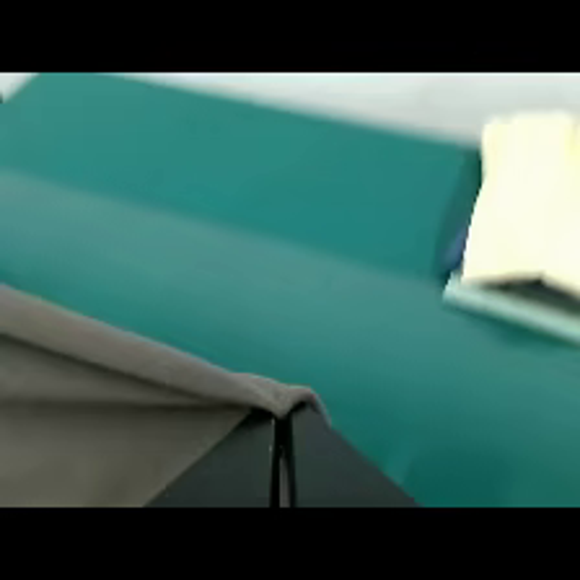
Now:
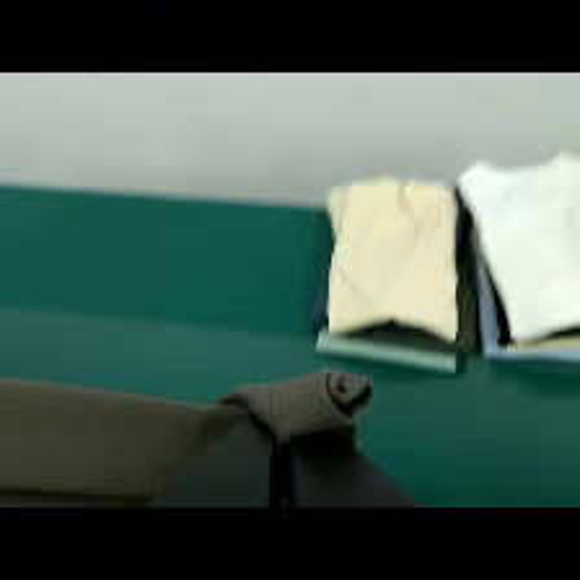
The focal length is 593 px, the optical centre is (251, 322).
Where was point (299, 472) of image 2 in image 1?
on the gripper
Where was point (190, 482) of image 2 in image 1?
on the gripper
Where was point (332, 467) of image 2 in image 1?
on the gripper
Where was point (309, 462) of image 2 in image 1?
on the gripper
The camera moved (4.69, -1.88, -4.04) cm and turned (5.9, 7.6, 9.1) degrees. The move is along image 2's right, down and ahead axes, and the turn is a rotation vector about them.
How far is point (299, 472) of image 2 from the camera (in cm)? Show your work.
Same point in image 1: it moves with the camera, so can't triangulate
Depth: about 12.4 cm
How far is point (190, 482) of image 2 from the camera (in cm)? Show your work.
Same point in image 1: it moves with the camera, so can't triangulate
Depth: about 11.4 cm
